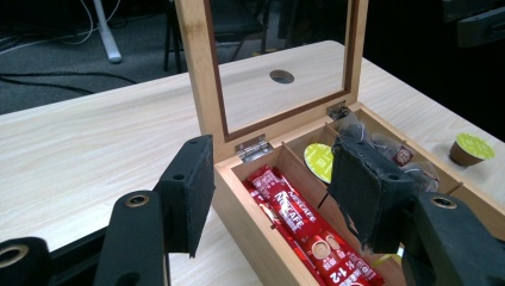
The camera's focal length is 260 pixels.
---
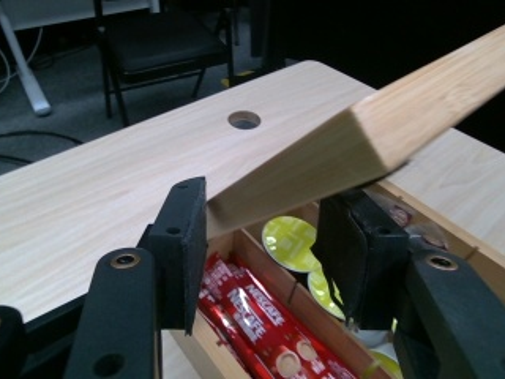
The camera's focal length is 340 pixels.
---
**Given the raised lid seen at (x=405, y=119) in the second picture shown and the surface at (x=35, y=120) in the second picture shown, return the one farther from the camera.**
Probably the surface at (x=35, y=120) in the second picture shown.

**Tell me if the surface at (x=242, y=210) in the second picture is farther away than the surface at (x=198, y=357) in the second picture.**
no

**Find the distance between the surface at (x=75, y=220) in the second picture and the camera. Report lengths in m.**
0.359 metres from the camera.

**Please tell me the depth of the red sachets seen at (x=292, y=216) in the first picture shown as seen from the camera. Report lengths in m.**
About 0.237 metres.

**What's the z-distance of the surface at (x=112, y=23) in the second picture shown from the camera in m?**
Roughly 1.242 metres.

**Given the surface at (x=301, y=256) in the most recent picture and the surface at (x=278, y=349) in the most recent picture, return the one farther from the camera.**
I'd go with the surface at (x=301, y=256) in the most recent picture.

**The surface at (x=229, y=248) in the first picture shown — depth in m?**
0.268 metres or so.

